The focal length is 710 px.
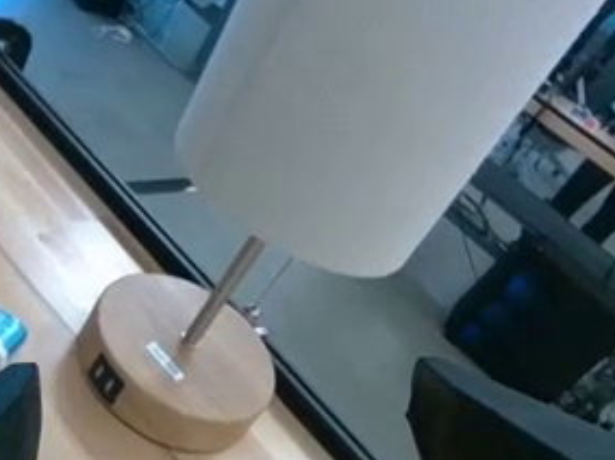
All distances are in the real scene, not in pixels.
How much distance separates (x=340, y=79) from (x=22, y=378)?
0.257 meters

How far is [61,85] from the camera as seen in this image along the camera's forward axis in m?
2.736

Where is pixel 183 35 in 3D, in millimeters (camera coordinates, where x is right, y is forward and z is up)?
(-627, 3563, 971)

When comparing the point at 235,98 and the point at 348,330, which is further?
the point at 348,330

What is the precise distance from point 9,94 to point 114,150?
192.1 cm

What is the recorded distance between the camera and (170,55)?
359.9 cm

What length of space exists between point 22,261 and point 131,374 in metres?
0.140

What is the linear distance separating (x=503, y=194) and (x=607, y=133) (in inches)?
19.72

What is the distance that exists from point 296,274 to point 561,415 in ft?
8.584

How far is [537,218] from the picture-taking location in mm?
2950

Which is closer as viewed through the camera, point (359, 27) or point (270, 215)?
point (359, 27)

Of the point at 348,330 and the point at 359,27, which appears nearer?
the point at 359,27

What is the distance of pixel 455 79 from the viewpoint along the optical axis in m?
0.329

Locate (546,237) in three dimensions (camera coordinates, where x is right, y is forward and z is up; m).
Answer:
(0.866, 2.842, -0.035)

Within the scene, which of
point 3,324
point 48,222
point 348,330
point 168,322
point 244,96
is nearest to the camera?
point 244,96

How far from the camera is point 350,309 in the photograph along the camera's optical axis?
2.731 meters

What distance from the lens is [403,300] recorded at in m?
3.059

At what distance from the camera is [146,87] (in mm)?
3187

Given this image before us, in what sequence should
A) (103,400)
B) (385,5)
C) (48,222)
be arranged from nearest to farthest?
(385,5)
(103,400)
(48,222)

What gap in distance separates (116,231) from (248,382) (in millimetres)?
200

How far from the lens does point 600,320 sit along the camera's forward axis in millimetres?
2761

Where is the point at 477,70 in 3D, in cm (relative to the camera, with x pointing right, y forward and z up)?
(7.1, 32.9, 6.8)

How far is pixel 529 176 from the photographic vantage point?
11.949 ft
